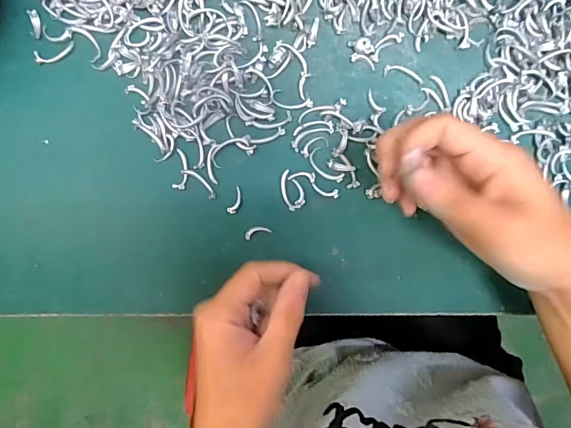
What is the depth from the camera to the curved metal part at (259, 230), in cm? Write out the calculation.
Opposite edges: (244, 238), (271, 229)
True span across the view: about 2.1 cm
Apparent span = sqrt((271 - 244)^2 + (238 - 229)^2) = 28 px
Focal length: about 410 px
Depth = focal length * true span / apparent span = 410 * 2.1 / 28 = 30.8 cm
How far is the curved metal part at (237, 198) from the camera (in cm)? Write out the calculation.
Opposite edges: (239, 187), (228, 213)
True span across the view: about 2.1 cm
Apparent span = sqrt((239 - 228)^2 + (213 - 187)^2) = 28 px
Depth = focal length * true span / apparent span = 410 * 2.1 / 28 = 30.8 cm
